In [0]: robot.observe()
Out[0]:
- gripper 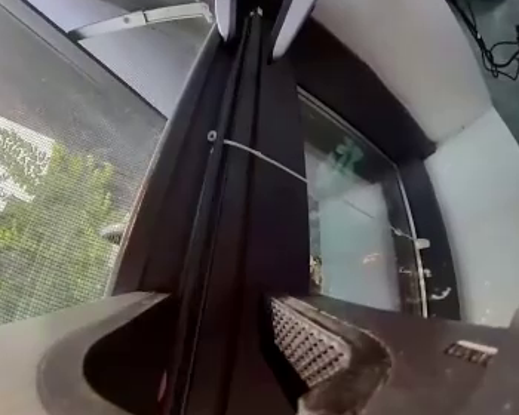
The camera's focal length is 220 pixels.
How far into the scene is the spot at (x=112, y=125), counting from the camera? 42.9 cm
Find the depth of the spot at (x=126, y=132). 46.4 cm
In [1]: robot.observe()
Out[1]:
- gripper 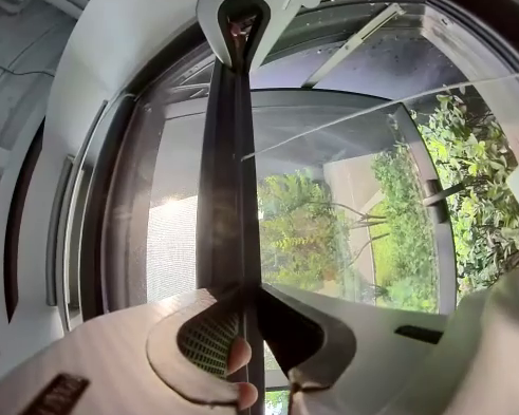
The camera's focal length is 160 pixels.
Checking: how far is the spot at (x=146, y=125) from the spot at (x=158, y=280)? 39.6 cm
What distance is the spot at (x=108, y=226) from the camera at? 24.3 cm
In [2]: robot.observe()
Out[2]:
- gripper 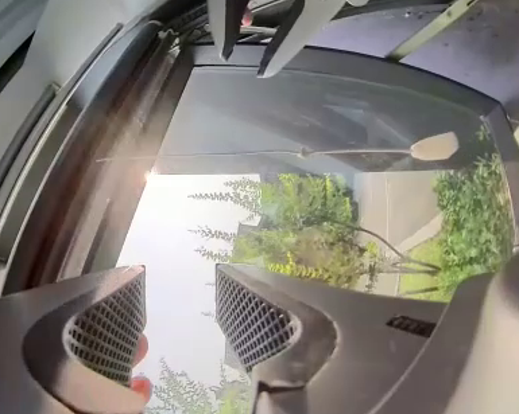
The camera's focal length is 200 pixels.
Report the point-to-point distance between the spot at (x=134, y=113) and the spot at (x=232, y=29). 20.7 cm
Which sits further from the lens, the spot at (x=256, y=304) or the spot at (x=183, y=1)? the spot at (x=183, y=1)
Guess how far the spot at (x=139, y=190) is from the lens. 27.1 cm
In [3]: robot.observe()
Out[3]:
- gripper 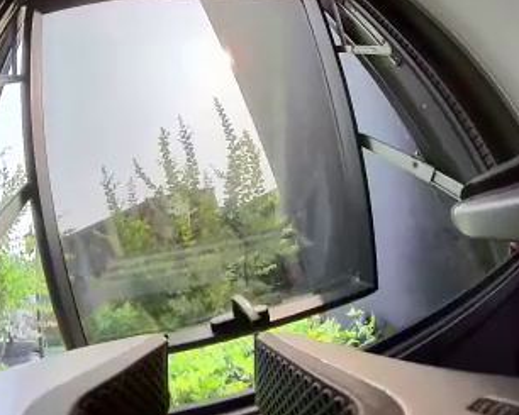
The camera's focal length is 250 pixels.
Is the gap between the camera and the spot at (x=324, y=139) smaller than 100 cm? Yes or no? yes
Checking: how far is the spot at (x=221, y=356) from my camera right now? 60.8 cm
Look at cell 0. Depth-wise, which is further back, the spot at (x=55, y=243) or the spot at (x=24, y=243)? the spot at (x=55, y=243)
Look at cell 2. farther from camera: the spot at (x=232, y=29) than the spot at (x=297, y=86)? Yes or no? no
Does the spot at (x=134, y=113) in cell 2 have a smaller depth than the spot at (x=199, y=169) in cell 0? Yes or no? no
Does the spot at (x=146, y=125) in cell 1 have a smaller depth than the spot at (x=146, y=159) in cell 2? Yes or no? no
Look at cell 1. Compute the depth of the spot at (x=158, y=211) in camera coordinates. 33.1 cm
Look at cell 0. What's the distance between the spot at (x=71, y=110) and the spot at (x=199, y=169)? 46.4 cm
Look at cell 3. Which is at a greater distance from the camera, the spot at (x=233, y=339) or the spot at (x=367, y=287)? the spot at (x=367, y=287)
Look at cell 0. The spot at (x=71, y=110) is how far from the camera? 34.4 cm
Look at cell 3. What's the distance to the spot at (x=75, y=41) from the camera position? 39.5 cm
